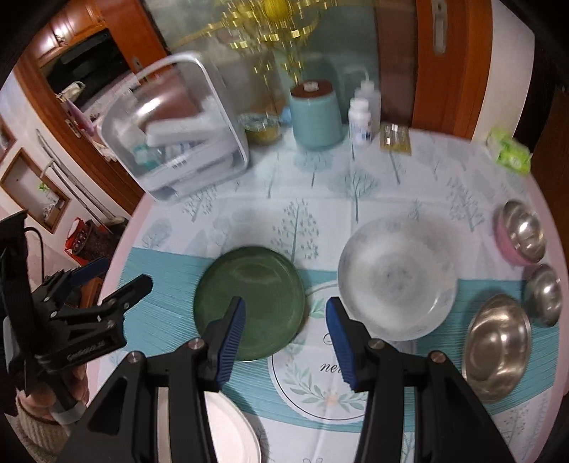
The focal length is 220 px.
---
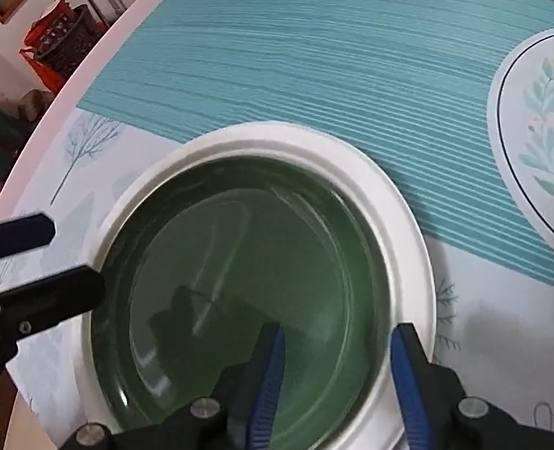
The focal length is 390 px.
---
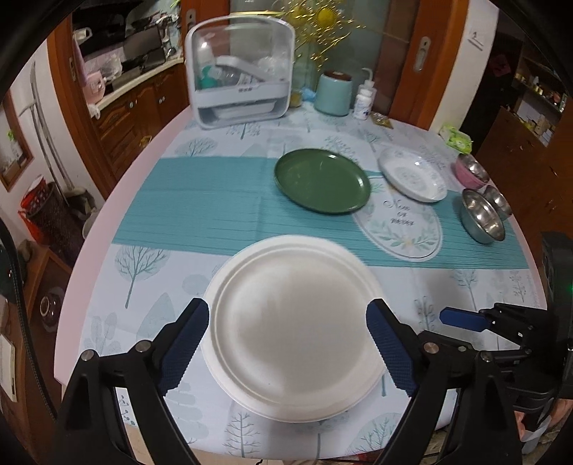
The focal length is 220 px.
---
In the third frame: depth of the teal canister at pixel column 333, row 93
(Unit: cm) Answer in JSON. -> {"answer_cm": 52.4}
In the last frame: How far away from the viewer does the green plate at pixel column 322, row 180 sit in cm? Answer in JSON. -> {"answer_cm": 38.8}
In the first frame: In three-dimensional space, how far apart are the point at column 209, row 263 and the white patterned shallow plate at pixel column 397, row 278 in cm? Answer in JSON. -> {"answer_cm": 30.8}
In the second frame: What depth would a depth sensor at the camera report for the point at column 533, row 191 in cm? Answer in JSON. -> {"answer_cm": 17.2}
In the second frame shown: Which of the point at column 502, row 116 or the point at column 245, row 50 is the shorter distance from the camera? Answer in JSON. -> {"answer": "point at column 502, row 116"}
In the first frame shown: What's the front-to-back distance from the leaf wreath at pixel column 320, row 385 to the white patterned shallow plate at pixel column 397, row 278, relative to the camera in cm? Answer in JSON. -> {"answer_cm": 4.2}
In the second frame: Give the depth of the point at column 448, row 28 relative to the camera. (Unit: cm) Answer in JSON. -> {"answer_cm": 23.5}
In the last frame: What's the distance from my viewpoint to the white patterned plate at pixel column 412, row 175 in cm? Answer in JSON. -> {"answer_cm": 43.8}
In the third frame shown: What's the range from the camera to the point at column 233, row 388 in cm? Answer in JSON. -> {"answer_cm": 18.1}
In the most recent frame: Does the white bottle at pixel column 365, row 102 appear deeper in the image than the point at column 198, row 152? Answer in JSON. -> {"answer": true}
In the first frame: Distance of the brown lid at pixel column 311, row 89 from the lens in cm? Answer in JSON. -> {"answer_cm": 34.7}
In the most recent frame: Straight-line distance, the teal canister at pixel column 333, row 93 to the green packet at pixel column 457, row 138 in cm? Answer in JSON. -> {"answer_cm": 54.6}
